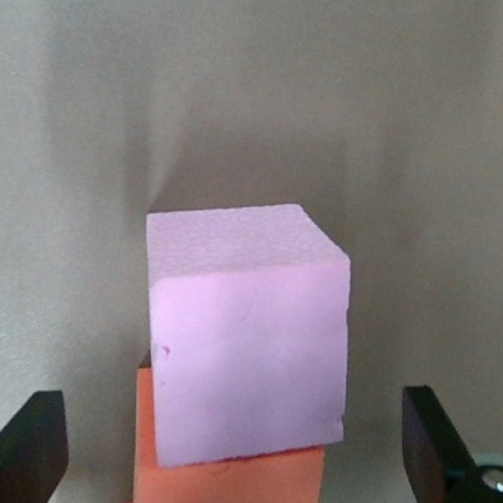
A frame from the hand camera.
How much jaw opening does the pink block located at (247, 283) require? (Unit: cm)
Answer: 5.5cm
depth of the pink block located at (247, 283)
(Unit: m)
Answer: 0.158m
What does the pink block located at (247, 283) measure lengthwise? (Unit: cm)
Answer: 8.2cm
